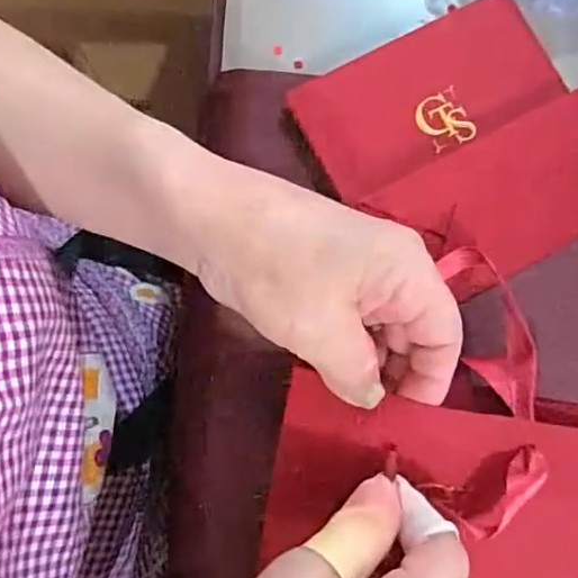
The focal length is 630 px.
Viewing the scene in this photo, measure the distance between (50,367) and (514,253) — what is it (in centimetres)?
22.9

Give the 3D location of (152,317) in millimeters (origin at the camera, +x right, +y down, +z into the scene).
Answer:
(-94, 20, 437)

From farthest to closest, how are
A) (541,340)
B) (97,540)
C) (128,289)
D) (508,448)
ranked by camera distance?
(128,289) > (97,540) > (541,340) > (508,448)

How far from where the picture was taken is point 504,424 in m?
0.256

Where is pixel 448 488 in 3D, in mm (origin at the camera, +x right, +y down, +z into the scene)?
(67, 84, 265)

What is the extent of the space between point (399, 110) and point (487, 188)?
0.204 ft

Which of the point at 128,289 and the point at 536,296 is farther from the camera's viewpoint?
the point at 128,289

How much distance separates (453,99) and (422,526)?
216 millimetres

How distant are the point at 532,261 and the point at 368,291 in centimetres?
13.5

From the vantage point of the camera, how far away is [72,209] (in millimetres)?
288

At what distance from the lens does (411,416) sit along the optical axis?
0.264 metres

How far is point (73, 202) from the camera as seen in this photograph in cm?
28.3

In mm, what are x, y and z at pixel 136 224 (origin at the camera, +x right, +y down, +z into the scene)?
(-64, -27, 266)

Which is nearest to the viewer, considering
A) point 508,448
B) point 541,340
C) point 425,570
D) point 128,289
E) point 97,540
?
point 425,570

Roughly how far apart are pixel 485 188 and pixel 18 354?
0.757ft

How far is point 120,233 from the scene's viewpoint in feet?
0.928

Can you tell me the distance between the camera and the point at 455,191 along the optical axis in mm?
321

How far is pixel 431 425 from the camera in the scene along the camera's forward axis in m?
0.263

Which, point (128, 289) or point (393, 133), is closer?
point (393, 133)

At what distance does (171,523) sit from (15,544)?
4.52 inches

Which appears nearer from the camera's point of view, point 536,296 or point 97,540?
point 536,296

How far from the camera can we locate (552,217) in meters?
0.327

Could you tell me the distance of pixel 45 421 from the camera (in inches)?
10.70
